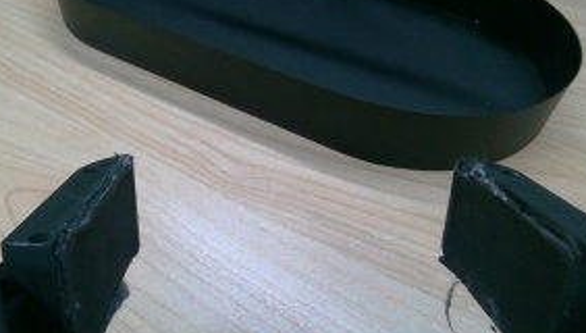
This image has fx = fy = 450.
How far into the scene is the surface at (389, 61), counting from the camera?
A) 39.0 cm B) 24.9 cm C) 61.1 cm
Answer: B) 24.9 cm
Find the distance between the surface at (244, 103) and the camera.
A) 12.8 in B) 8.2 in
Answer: B) 8.2 in
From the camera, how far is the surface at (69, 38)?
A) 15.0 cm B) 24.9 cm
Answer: B) 24.9 cm
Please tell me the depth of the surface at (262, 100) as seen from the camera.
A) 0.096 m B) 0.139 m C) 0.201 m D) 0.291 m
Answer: C) 0.201 m
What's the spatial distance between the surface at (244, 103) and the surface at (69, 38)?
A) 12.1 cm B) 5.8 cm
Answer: A) 12.1 cm
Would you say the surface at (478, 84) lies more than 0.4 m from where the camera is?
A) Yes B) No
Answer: B) No
